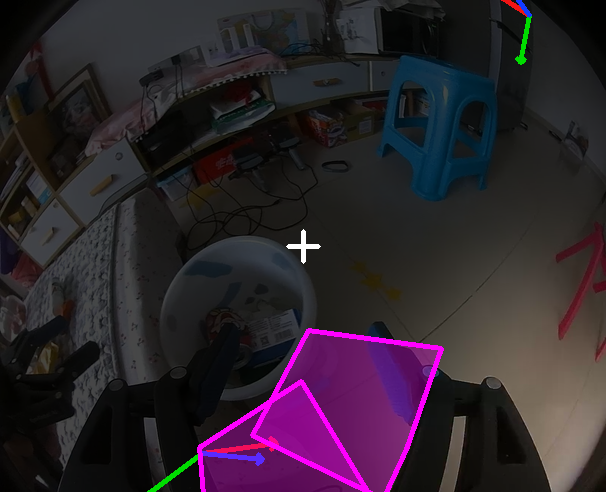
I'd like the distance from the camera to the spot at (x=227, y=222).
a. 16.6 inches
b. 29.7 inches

b

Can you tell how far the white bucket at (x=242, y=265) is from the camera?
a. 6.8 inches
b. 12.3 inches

b

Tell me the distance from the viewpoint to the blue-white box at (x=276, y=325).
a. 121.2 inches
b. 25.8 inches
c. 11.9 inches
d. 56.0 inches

c

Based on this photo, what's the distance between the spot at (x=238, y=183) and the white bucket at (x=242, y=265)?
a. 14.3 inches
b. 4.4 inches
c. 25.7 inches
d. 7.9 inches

c

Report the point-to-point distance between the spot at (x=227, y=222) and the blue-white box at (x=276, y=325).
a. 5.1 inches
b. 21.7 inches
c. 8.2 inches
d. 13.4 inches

b

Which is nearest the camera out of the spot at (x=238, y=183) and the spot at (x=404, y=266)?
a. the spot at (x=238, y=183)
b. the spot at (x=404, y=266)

b

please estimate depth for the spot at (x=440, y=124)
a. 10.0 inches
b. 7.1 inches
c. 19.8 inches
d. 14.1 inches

c

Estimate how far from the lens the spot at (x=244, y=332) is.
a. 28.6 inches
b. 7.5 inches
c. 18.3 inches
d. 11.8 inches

d

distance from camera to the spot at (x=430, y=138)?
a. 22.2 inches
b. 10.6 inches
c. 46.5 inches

a

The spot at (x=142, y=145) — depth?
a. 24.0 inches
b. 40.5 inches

a

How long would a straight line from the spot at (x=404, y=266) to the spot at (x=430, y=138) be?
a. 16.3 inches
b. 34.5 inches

a

